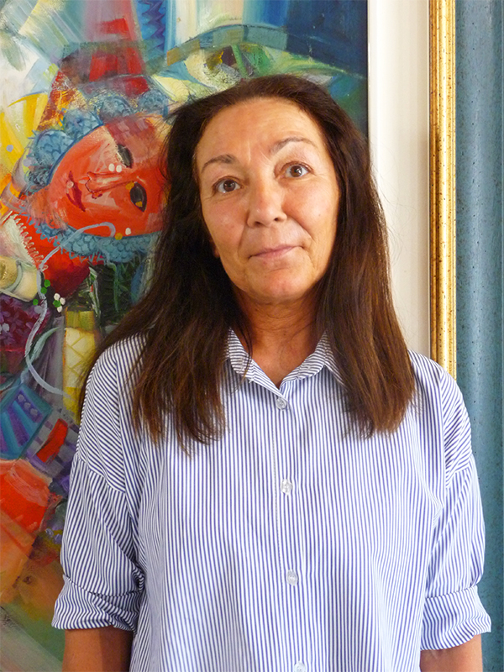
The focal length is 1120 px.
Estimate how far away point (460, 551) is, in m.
1.101
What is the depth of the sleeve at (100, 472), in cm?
114.0
